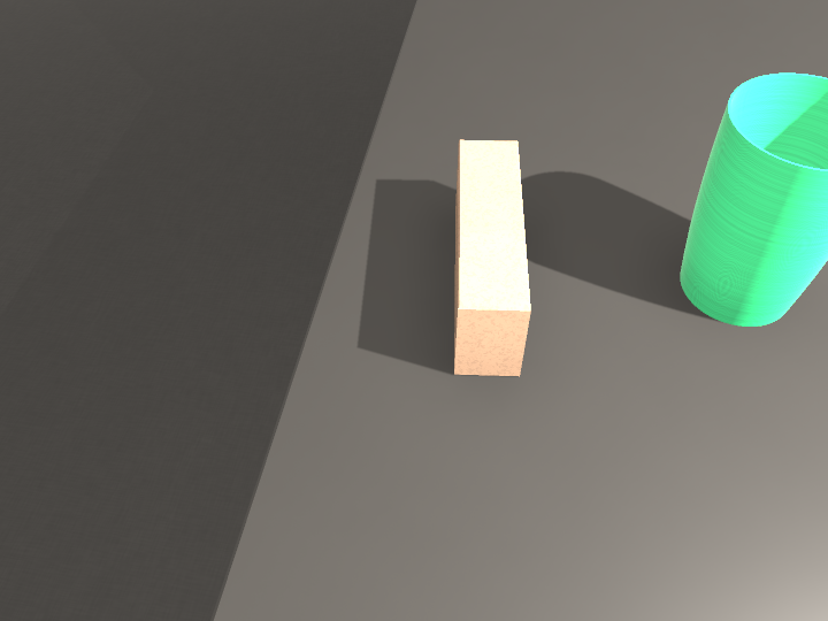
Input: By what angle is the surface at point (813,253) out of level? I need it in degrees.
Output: 86
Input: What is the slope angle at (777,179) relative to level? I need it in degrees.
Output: 90
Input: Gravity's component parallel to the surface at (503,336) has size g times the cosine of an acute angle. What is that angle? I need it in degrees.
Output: 0
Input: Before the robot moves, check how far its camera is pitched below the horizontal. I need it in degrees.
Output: 50
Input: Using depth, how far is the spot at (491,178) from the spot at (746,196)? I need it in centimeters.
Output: 13.8
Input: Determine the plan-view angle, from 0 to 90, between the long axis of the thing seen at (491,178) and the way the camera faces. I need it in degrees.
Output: 3
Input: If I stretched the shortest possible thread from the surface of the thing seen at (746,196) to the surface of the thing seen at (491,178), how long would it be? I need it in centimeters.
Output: 9.6
